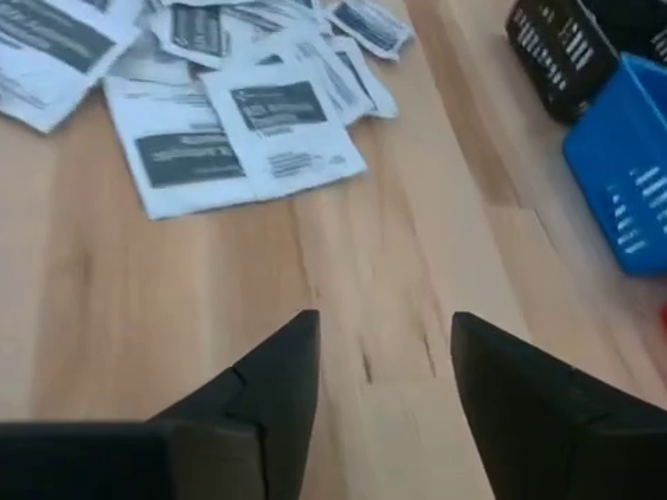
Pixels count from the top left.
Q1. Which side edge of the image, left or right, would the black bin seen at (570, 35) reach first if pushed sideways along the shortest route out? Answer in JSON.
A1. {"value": "right"}

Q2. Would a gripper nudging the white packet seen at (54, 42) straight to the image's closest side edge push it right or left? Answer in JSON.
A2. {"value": "left"}

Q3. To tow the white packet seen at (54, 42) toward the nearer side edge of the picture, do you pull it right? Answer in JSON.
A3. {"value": "no"}

